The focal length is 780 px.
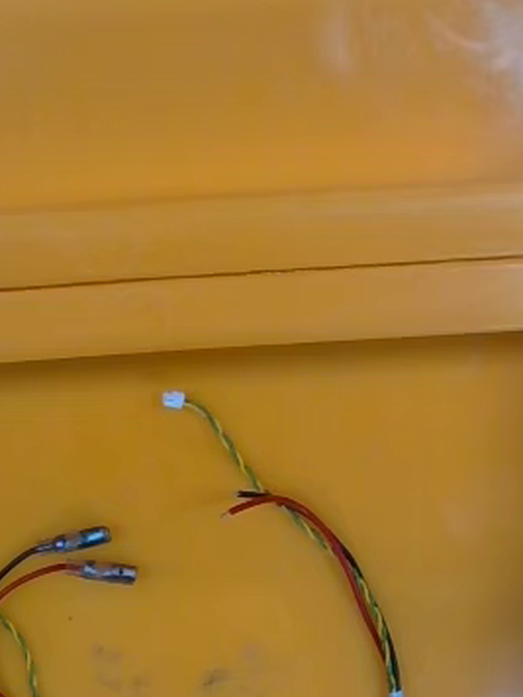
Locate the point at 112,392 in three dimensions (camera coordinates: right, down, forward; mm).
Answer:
(-44, 13, 225)

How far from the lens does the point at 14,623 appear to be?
230mm

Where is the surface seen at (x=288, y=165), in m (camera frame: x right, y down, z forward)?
(0.007, -0.051, 0.225)

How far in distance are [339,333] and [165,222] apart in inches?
1.69

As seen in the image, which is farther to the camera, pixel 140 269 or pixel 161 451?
pixel 161 451

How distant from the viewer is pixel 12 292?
15.8 cm

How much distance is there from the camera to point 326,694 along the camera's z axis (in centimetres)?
24.5

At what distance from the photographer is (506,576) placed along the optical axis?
9.71 inches

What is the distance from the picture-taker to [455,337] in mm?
236

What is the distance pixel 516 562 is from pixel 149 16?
0.19m

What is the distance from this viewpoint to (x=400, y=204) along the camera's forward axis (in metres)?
0.17

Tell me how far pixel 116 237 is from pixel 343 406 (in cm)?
10.0

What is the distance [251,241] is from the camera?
6.39 inches

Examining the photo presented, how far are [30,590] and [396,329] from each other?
0.14 meters

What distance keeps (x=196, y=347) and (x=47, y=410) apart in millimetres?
80

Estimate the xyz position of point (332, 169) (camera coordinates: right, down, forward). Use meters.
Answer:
(0.019, -0.049, 0.226)

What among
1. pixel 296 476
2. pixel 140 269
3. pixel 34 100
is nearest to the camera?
pixel 140 269

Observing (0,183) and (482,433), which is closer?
(0,183)

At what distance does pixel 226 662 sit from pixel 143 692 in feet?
0.09

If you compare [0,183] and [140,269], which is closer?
[140,269]

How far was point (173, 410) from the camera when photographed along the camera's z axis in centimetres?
22.8

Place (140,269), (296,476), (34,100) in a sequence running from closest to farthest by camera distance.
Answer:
(140,269) < (34,100) < (296,476)

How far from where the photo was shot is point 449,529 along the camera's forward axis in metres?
0.24
